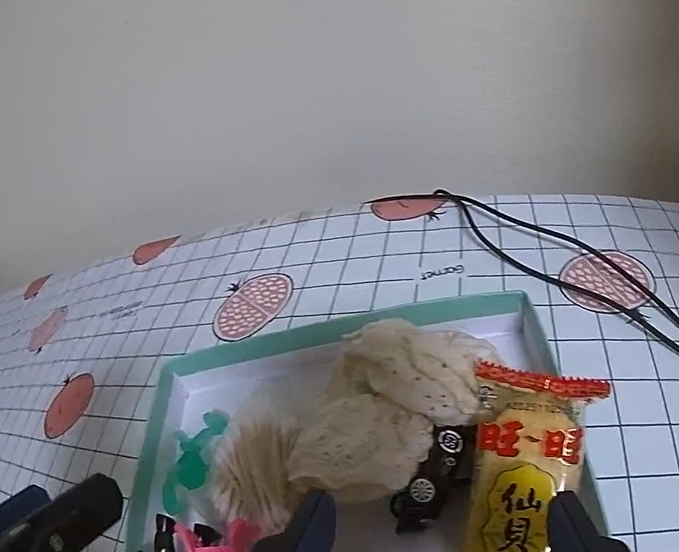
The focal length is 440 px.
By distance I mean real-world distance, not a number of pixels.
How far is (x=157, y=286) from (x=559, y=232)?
0.36 metres

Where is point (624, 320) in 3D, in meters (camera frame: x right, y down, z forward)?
(0.172, 0.020, 0.225)

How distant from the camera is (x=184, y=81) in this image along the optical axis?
411 mm

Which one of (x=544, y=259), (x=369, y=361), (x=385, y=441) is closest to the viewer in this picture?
(x=385, y=441)

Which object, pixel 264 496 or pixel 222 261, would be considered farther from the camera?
pixel 222 261

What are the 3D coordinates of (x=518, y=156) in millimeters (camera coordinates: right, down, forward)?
(160, -120, 379)

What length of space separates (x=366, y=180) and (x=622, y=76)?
0.27m

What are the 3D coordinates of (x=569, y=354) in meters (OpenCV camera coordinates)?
(0.129, 0.041, 0.218)

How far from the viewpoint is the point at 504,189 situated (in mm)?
402

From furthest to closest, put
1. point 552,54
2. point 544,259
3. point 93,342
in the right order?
point 93,342
point 552,54
point 544,259

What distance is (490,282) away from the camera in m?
0.28

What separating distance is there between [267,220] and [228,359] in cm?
19.2

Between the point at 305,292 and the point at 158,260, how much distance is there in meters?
0.22

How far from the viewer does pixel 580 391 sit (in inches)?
5.73

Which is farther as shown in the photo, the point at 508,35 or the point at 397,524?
the point at 508,35

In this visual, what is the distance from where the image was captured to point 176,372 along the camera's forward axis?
0.27 metres

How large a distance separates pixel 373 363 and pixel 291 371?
0.337 ft

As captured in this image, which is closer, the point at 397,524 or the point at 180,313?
the point at 397,524

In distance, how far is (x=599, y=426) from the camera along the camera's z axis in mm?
181

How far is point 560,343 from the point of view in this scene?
0.23m

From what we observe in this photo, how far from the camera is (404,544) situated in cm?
16.7

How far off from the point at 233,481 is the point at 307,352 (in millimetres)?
91

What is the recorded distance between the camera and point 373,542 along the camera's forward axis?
0.17 metres
